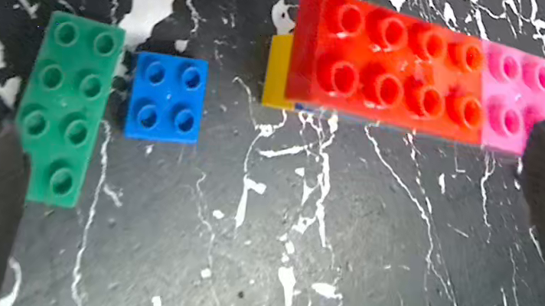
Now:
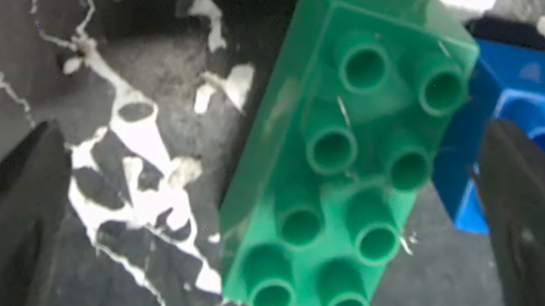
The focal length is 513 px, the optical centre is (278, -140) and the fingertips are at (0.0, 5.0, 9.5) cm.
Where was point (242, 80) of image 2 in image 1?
[13, 87]
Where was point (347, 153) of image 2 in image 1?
[60, 78]
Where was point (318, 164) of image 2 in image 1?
[45, 86]
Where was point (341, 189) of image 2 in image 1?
[57, 99]
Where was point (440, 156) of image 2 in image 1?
[113, 93]
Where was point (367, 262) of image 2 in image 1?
[73, 146]
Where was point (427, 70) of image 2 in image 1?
[97, 34]
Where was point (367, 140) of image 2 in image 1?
[73, 78]
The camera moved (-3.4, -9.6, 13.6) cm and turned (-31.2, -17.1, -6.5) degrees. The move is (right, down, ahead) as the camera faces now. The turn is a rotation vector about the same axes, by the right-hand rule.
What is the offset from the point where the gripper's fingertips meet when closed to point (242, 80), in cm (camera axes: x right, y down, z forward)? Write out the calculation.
Match in image 1: (13, 87)
Lens distortion: small
Corrected for the turn = (13, 87) rotated by (31.2, 17.1, 6.5) degrees = (193, -233)
Disparity in y = -233 - 80 = -313 px
Pixels from centre = -233 - (-140) = -93 px
Depth = (focal length × move down - pixels from centre × move ahead) / disparity = (513 × (-9.6) - (-93) × 13.6) / (-313) = (-4924.8 - (-1264.8)) / (-313) = -3660 / (-313) = 11.7 cm
Right of the camera ≈ -0.8 cm
Down from the camera ≈ 4.7 cm
From the fingertips = (right, down, depth) - fingertips = (-0.8, 4.7, 11.7) - (0.0, 5.0, 9.5) = (-0.8, -0.3, 2.2) cm
Is that point where the fingertips would close? no
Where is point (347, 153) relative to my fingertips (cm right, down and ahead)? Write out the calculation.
Match in image 1: (60, 78)
Lens distortion: small
Corrected for the turn = (60, 78) rotated by (31.2, 17.1, 6.5) degrees = (230, -234)
Disparity in y = -234 - 153 = -387 px
Pixels from centre = -234 - (-140) = -94 px
Depth = (focal length × move down - pixels from centre × move ahead) / disparity = (513 × (-9.6) - (-94) × 13.6) / (-387) = (-4924.8 - (-1278.4)) / (-387) = -3646.4 / (-387) = 9.4 cm
Right of the camera ≈ 1.3 cm
Down from the camera ≈ 5.0 cm
From the fingertips = (right, down, depth) - fingertips = (1.3, 5.0, 9.4) - (0.0, 5.0, 9.5) = (1.3, 0.0, -0.1) cm
Is that point where the fingertips would close? yes
